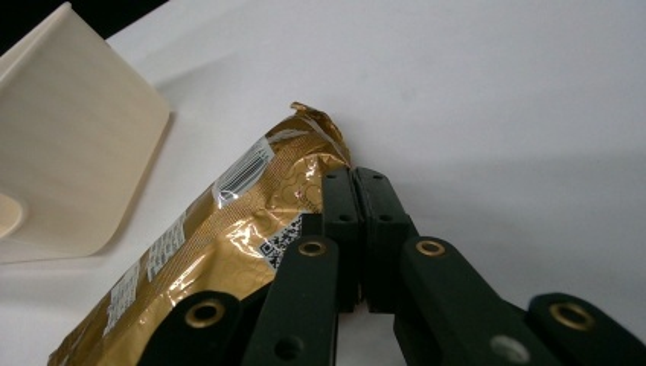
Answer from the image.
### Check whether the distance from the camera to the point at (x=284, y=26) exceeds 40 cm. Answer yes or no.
No

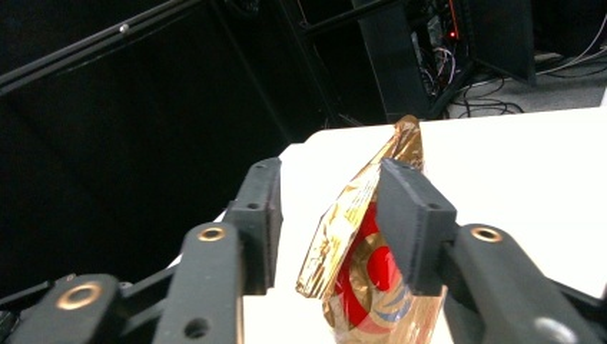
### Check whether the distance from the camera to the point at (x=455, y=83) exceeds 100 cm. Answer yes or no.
Yes

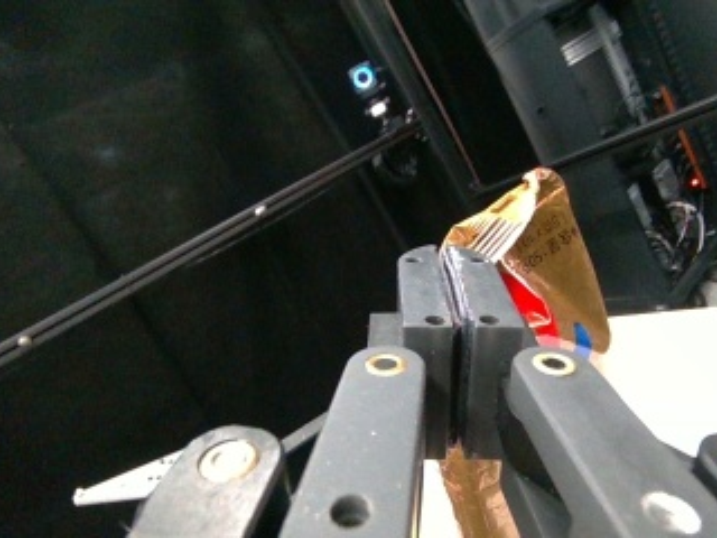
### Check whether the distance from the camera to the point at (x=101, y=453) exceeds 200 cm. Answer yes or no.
No

